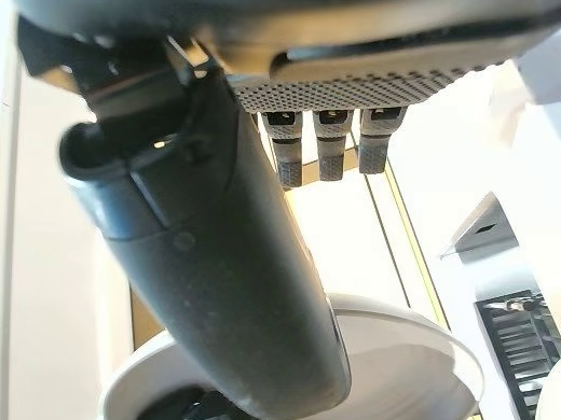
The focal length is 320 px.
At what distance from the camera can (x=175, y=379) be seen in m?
0.184

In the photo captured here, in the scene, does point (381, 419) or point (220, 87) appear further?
point (381, 419)

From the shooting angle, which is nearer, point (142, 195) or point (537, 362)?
point (142, 195)

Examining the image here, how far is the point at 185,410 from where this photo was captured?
0.602 ft

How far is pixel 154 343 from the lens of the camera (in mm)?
171

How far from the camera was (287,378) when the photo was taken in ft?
0.256

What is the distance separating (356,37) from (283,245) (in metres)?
0.039

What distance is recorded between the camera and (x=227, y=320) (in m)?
0.066

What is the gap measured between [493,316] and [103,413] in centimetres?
63.5

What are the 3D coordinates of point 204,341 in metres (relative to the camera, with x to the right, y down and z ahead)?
(-0.016, 0.028, 0.069)

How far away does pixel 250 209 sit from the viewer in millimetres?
61

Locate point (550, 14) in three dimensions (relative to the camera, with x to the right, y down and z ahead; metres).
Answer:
(0.038, -0.027, 0.046)

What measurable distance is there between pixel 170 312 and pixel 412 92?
0.230 feet

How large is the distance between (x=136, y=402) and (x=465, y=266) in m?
0.632

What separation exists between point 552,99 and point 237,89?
189 millimetres

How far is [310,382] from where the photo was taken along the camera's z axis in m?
0.082

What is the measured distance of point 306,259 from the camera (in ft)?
0.247

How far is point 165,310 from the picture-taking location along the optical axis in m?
0.065

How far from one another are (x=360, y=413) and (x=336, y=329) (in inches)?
7.87

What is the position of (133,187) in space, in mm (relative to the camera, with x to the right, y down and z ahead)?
(-23, -3, 53)

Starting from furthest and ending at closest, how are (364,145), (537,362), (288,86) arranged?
(537,362)
(364,145)
(288,86)

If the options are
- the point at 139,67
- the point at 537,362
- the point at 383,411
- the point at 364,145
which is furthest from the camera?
the point at 537,362

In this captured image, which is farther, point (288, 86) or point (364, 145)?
point (364, 145)
